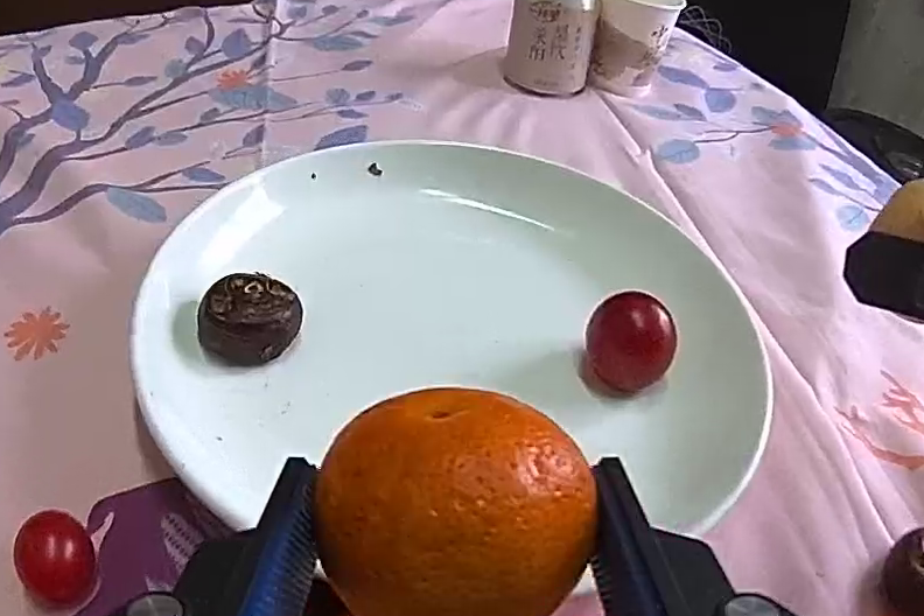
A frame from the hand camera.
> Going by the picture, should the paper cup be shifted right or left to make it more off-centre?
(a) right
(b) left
a
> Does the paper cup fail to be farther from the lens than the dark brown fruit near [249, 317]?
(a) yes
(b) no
b
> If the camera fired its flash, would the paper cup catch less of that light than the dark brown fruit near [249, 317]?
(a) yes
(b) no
a
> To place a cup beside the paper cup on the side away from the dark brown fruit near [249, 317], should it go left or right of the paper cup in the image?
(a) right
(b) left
a
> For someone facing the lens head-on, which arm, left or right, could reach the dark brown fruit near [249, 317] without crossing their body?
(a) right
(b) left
a
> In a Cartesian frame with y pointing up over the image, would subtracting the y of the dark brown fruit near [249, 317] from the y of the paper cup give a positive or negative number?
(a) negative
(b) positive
b
